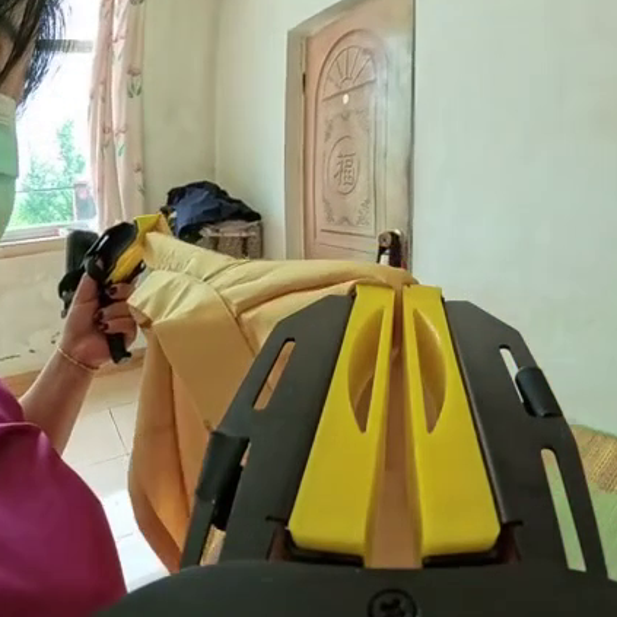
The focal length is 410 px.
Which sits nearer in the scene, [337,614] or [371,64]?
[337,614]

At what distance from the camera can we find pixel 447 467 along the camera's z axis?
68mm

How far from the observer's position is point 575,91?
1014 mm

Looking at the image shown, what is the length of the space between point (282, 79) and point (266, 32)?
0.456m

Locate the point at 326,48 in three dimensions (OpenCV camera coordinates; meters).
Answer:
(0.044, -1.473, 2.078)

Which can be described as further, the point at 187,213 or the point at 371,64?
the point at 187,213

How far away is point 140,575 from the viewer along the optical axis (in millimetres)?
1459

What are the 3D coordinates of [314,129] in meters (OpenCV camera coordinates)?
(0.006, -1.052, 2.298)

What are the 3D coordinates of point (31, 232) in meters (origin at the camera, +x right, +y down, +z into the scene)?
(-2.215, -0.561, 2.880)

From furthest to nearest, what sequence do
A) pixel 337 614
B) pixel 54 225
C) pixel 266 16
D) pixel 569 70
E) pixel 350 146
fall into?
pixel 54 225
pixel 266 16
pixel 350 146
pixel 569 70
pixel 337 614

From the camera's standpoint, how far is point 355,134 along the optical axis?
198.4 cm

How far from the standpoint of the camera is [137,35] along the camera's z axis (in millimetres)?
2685

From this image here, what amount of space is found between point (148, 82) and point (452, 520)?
3604 mm

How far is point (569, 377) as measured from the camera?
3.961ft

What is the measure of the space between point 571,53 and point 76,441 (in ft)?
10.634

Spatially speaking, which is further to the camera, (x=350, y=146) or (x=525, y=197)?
(x=350, y=146)

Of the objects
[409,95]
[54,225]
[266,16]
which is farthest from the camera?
[54,225]

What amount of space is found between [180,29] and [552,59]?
3.012m

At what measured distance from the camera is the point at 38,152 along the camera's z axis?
2.758m

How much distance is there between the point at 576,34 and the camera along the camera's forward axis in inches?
37.57

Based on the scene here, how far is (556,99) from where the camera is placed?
107.5 cm

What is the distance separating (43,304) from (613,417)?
3669 mm

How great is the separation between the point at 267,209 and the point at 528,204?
1843 millimetres
